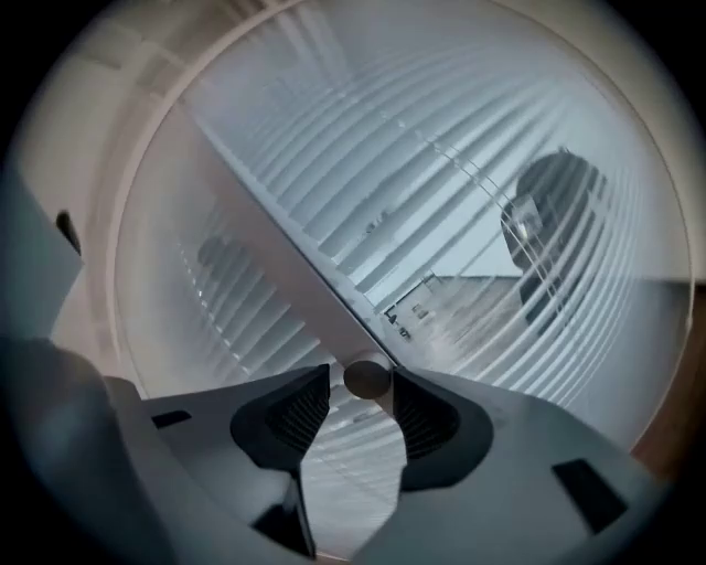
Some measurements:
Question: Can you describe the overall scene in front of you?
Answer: A large, rounded, see-through or shiny surface with many curved pale stripes fills most of the view, and a diagonal bar runs across it. A dark silhouette shows on the right side of it. Your two gripper fingers reach in from the bottom, with dark ribbed pads facing each other.

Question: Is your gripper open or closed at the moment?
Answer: It is partly open, with a gap between the two fingers.

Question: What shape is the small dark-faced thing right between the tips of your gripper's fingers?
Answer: Round, like a disc

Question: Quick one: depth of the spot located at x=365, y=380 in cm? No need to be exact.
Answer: 10 cm

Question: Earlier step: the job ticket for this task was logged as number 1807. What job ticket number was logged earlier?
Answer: 1807

